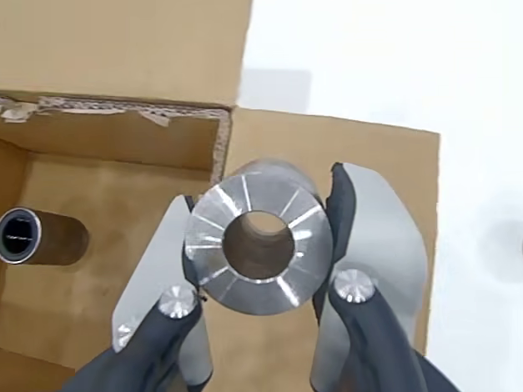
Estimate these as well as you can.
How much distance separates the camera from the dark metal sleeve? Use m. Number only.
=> 0.347
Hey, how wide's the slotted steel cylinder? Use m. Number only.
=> 0.034
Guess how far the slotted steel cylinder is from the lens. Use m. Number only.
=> 0.101
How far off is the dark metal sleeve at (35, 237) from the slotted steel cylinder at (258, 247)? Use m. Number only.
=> 0.320
